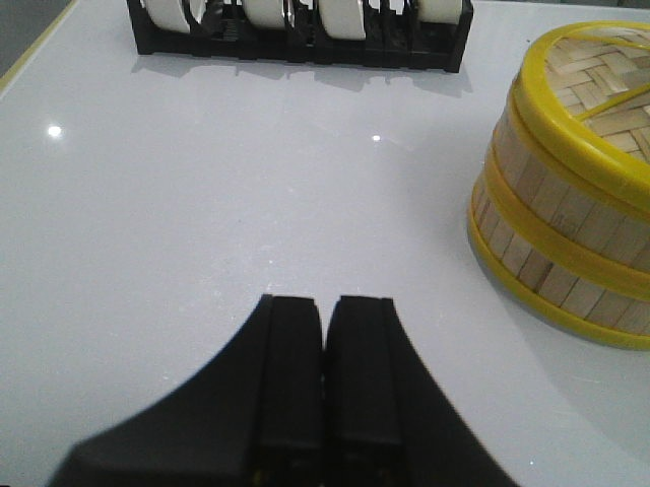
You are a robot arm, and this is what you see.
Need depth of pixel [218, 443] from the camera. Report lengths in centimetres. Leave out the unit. 6.8
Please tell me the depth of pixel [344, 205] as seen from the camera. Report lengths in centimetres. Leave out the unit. 45.7
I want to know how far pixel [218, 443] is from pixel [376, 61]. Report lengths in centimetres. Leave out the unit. 60.6
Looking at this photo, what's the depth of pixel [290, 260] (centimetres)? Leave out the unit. 40.8
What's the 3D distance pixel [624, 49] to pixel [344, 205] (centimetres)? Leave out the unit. 24.3
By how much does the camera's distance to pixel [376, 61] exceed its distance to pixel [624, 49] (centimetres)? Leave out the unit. 27.4
